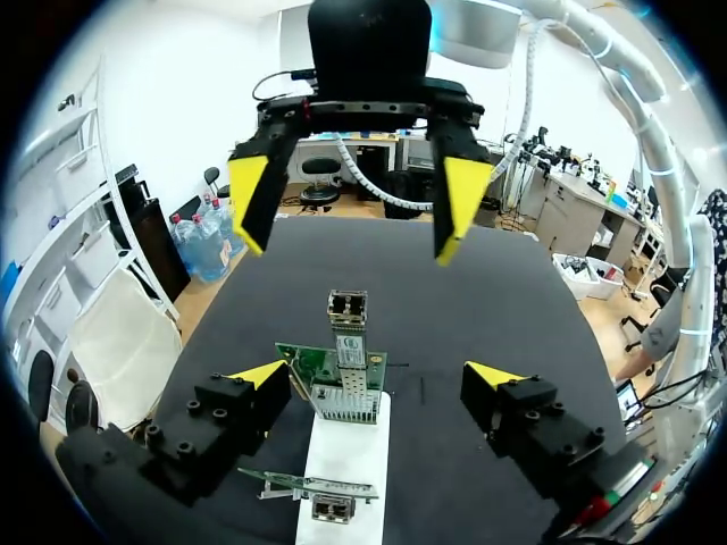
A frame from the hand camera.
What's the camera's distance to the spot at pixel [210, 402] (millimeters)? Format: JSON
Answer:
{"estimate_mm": 61}
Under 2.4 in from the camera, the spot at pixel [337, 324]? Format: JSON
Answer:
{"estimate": false}
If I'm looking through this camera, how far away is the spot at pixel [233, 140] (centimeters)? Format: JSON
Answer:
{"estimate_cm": 200.1}
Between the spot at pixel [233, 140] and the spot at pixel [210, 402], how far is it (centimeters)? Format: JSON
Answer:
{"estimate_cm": 292.8}
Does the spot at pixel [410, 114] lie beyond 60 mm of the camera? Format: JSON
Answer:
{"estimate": true}
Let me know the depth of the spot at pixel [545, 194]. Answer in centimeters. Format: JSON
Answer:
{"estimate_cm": 155.1}
